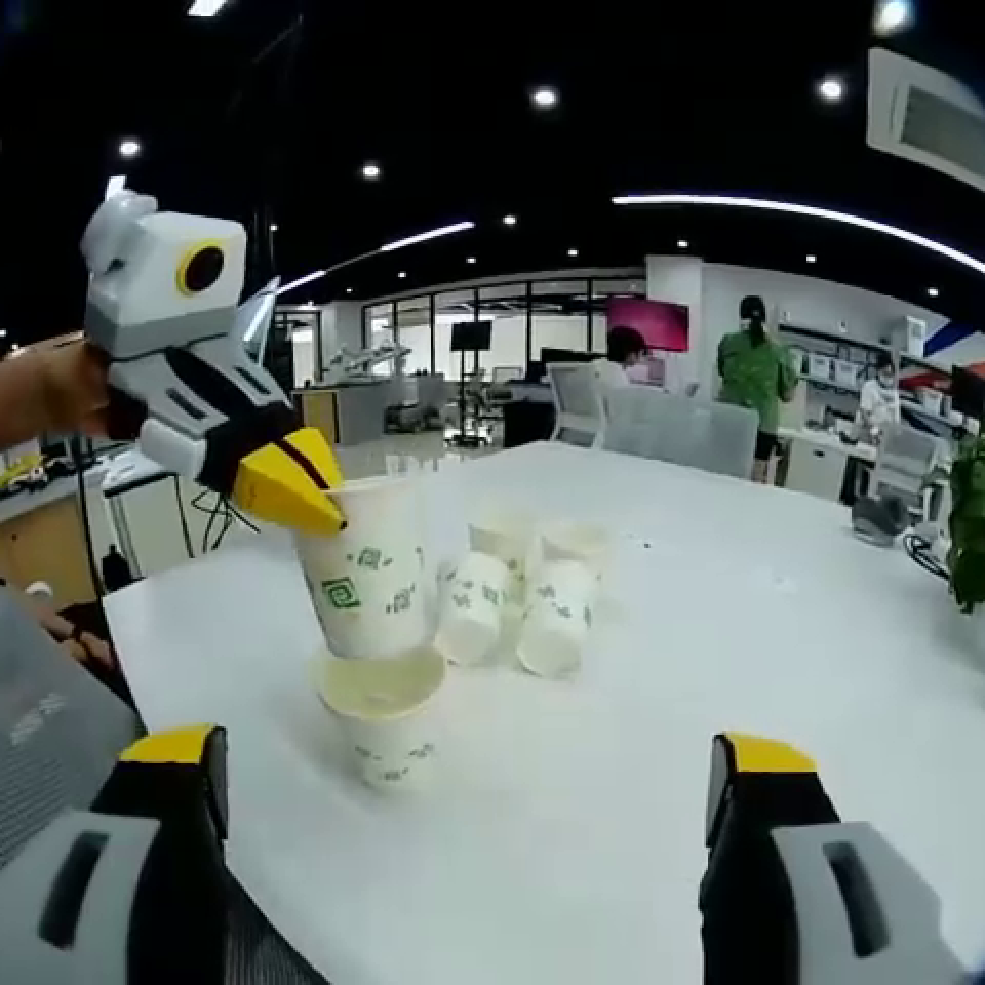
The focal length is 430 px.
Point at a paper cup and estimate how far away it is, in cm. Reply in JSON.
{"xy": [475, 594], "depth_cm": 36.3}
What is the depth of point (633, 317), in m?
2.70
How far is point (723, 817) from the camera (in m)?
0.06
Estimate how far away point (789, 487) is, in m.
2.13
